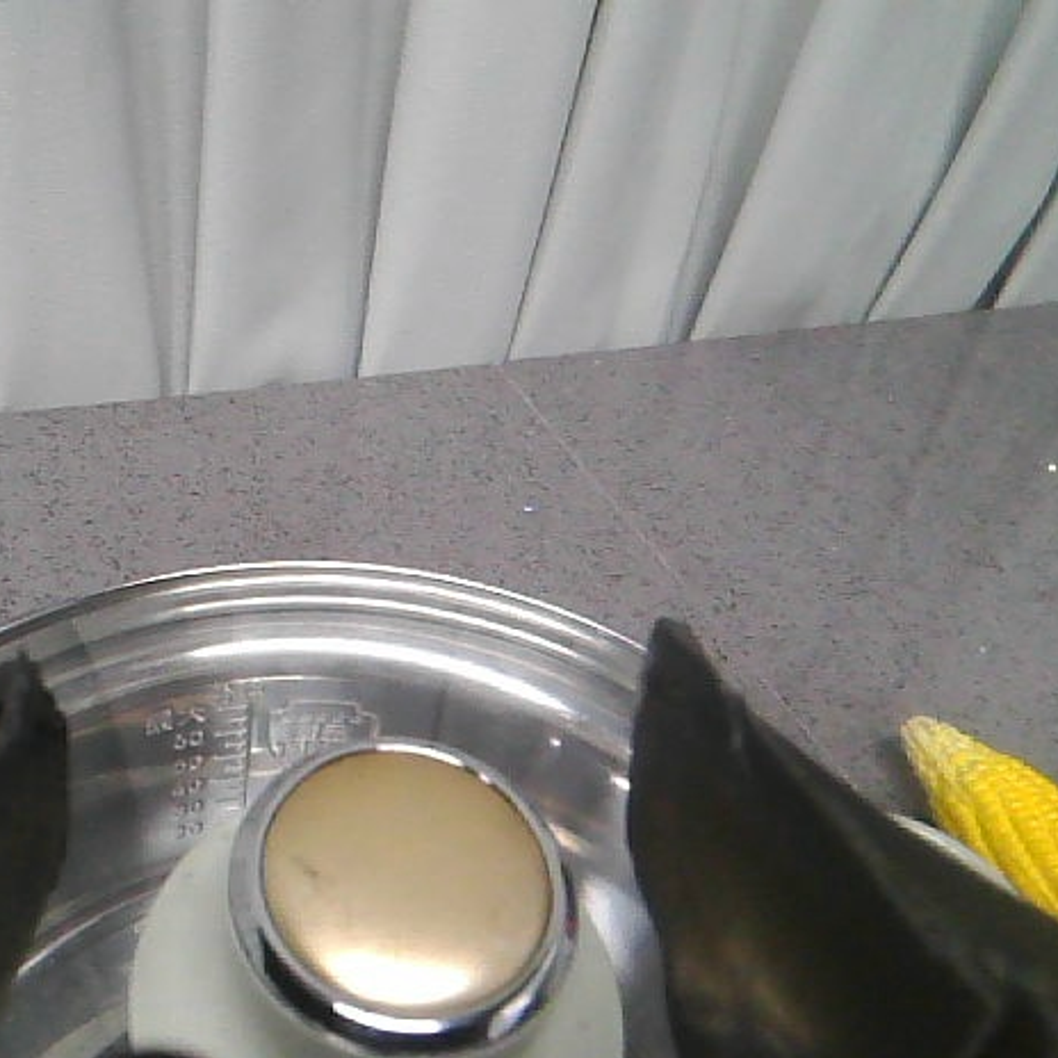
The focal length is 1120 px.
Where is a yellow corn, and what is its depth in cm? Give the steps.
Position in the image: (993, 799)
Edges: (985, 856), (1047, 777)
Size in the image = √((1047 − 985)² + (856 − 777)²) = 100 px
Real size ≈ 3.5 cm
Distance from the camera = focal length × real size / size in the image = 1120 × 3.5 / 100 = 39.2 cm
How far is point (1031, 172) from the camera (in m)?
0.696
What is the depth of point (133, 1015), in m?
0.157
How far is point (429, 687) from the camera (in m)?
0.269
